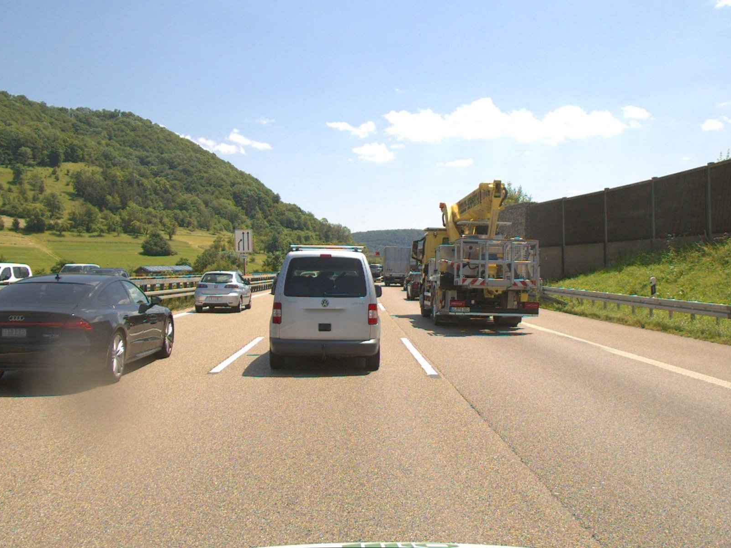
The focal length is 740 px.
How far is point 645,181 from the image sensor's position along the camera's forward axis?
121ft

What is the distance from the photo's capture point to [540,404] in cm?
863

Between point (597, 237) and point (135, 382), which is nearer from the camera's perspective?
point (135, 382)

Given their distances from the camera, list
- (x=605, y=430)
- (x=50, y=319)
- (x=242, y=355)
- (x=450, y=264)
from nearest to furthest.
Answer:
(x=605, y=430), (x=50, y=319), (x=242, y=355), (x=450, y=264)

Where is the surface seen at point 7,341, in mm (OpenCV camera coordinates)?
(-4183, 749, 8607)

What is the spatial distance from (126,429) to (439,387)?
14.1 ft

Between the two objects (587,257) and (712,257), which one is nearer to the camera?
(712,257)

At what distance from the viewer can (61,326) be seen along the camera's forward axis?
8738mm

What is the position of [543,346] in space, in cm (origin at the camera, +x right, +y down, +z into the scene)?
(369, 143, 1534)

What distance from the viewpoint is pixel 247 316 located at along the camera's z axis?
2432cm

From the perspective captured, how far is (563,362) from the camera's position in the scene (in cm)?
1271

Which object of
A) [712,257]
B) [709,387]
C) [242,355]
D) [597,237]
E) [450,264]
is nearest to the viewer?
[709,387]

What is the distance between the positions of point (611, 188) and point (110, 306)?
34898mm

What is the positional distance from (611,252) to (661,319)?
20338 mm

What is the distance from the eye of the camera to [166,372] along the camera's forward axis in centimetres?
1094

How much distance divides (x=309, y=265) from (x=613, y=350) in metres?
6.33

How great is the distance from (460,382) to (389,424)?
10.1ft

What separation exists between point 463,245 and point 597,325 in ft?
14.9

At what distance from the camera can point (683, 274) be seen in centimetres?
2904

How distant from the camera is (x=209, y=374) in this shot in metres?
10.9

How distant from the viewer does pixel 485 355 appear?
13.9 meters

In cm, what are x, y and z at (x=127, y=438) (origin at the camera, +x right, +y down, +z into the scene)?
(-216, 143, 669)

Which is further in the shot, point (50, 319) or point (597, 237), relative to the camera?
point (597, 237)
